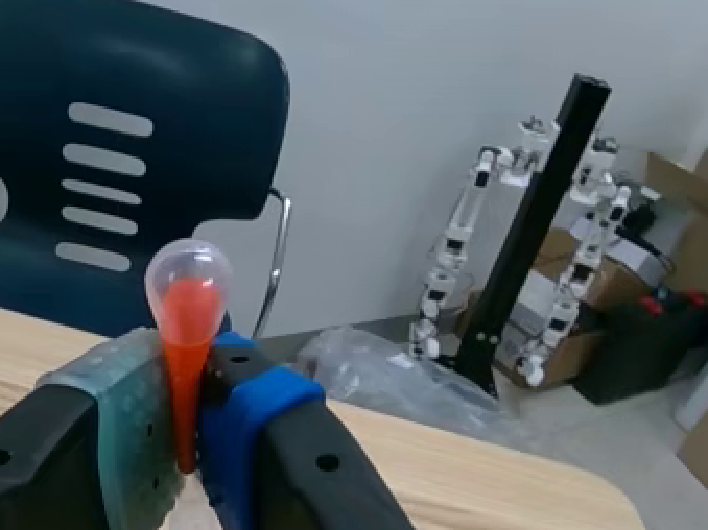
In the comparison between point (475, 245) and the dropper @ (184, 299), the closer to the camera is the dropper @ (184, 299).
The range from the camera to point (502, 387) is 2.04 meters.
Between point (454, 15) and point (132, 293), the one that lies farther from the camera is point (454, 15).
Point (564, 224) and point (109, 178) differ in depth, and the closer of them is point (109, 178).
